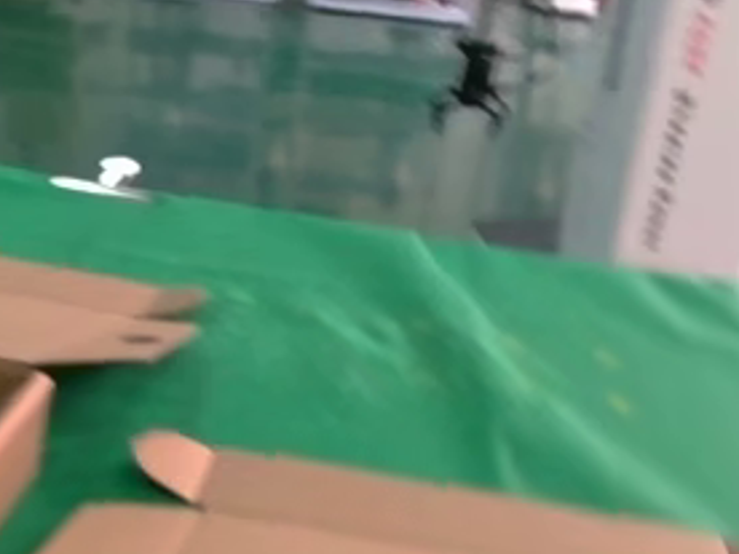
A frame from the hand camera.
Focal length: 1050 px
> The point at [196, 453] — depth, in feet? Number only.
1.6
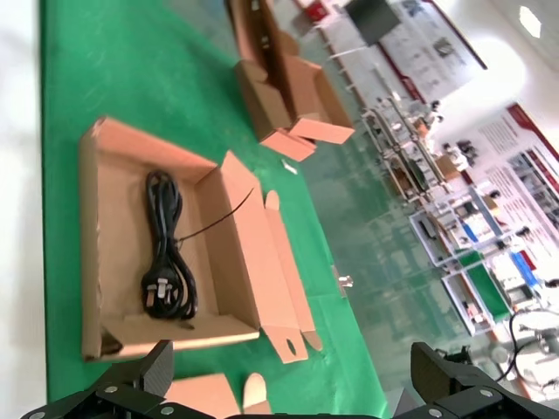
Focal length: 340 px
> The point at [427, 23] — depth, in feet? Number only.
18.4
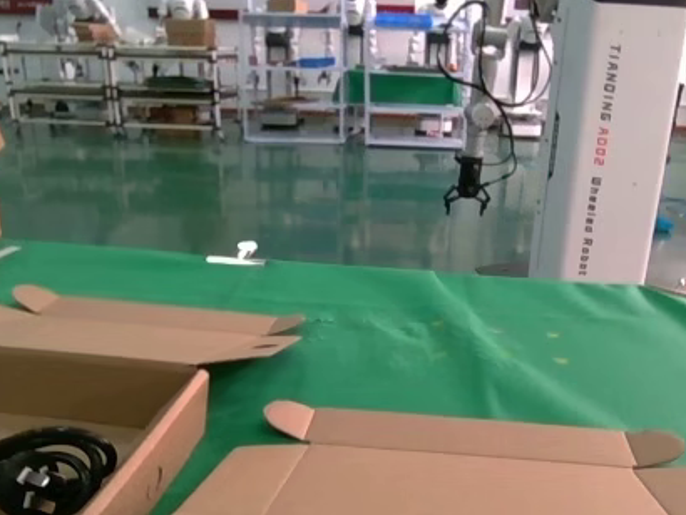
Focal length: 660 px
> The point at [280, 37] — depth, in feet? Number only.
17.3
